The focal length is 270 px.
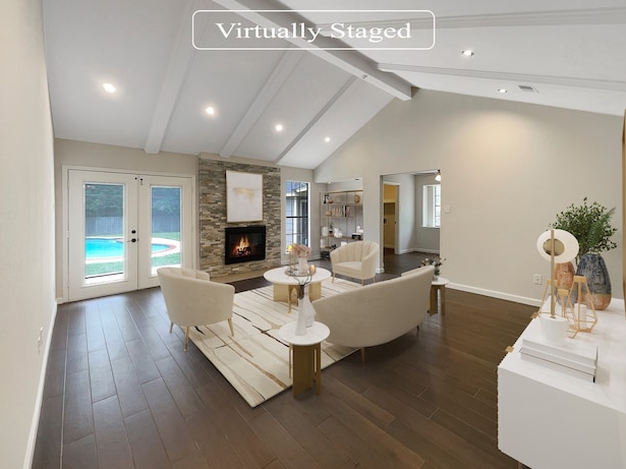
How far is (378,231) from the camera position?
6.30 m

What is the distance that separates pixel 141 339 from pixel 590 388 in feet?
12.3

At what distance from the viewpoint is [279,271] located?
4.40m

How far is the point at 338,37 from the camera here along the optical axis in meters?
3.28

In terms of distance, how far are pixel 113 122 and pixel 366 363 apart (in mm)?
5022

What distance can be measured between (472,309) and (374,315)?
2.33 meters

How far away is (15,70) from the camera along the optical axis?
1.40 metres

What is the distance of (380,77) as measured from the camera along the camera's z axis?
4524mm

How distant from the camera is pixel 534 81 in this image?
2.84 metres

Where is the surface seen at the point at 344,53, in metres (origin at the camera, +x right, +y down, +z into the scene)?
(0.43, -2.51, 3.78)

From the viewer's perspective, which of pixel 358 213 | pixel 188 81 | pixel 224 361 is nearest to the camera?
pixel 224 361

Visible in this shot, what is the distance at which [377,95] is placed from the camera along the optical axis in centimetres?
559

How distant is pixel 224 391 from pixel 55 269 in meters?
3.84

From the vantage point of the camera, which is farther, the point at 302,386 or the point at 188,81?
the point at 188,81

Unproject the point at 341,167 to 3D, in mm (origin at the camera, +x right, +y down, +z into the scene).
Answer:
(733, -1735, 7070)

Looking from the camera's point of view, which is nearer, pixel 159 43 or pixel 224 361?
pixel 224 361

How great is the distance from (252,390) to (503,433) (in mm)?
1684

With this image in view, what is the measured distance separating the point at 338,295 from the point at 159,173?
4548 millimetres

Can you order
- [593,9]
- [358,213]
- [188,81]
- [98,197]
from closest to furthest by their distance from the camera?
[593,9], [188,81], [98,197], [358,213]

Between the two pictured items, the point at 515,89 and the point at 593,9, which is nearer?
the point at 593,9

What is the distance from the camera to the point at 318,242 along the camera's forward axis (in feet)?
26.9

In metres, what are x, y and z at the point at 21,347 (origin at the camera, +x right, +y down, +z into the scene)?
(-1.62, 0.63, 1.53)

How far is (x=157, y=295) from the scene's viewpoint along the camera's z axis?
4.81 metres
